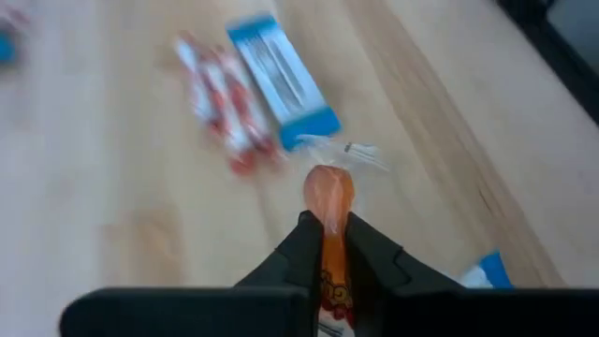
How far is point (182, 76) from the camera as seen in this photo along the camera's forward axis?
19.6 cm

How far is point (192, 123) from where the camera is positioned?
0.598ft

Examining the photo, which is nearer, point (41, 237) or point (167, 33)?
point (41, 237)

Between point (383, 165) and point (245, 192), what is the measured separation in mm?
75

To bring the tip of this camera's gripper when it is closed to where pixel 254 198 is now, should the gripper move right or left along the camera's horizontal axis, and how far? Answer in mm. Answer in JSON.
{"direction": "left", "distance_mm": 36}

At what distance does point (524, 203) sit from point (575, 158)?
40 millimetres

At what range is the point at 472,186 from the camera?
155 millimetres

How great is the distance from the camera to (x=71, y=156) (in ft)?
0.589

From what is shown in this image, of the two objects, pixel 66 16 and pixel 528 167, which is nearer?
pixel 528 167

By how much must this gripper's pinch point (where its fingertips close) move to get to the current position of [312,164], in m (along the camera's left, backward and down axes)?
(0.005, -0.057, -0.023)

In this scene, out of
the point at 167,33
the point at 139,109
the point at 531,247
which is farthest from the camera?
the point at 167,33

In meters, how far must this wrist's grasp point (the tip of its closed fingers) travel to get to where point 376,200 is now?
0.055

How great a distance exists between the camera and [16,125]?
0.191 m

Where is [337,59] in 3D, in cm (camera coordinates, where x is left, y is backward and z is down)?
(-2.2, -19.3, -7.1)

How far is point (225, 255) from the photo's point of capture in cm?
15.1

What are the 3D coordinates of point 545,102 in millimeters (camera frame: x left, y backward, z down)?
(-138, -171, -39)

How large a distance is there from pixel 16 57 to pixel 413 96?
274 millimetres

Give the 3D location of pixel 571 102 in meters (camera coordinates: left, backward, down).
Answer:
(-0.152, -0.169, -0.039)

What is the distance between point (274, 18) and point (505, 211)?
7.30 inches

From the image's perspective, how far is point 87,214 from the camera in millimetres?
165

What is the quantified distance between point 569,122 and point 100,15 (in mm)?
317

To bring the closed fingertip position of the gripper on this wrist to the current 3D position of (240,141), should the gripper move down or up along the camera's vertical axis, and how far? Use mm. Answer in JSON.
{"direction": "up", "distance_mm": 35}

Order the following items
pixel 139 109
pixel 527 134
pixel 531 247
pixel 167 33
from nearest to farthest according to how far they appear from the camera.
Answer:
pixel 531 247 < pixel 527 134 < pixel 139 109 < pixel 167 33

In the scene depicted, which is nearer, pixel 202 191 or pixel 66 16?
pixel 202 191

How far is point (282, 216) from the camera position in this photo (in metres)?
0.157

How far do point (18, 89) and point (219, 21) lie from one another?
14.3 centimetres

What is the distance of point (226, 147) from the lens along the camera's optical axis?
0.174m
